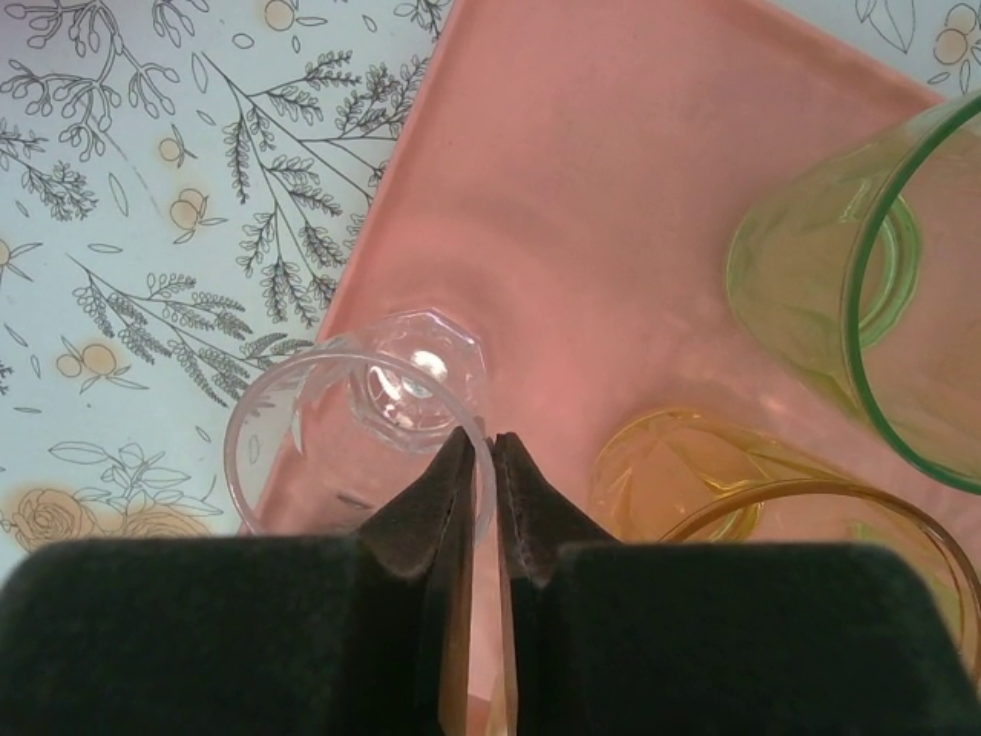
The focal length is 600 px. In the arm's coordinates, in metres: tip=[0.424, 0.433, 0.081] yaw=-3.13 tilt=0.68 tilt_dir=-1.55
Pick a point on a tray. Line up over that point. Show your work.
Tray: at (590, 144)
Going straight down, the gripper lands at: (489, 388)
Gap right in the image ~ 0.031 m
Gap up in the image ~ 0.080 m
Image right, in the arm's axes = (cos(yaw), sin(yaw)) = (cos(-3.13), sin(-3.13)) = (-1.000, -0.012)
Image up, in the arm's axes = (-sin(yaw), cos(yaw)) = (0.012, -1.000)
Move = gap right * image right + gap up * image up = 0.031 * (-1.000, -0.012) + 0.080 * (0.012, -1.000) = (-0.030, -0.080) m
New position = tip + move = (0.424, 0.433) + (-0.030, -0.080) = (0.394, 0.353) m
Distance to move = sqrt((-0.030)**2 + (-0.080)**2) = 0.085 m
Lined up to begin with (within 0.02 m)? 0.085 >= 0.02, so no
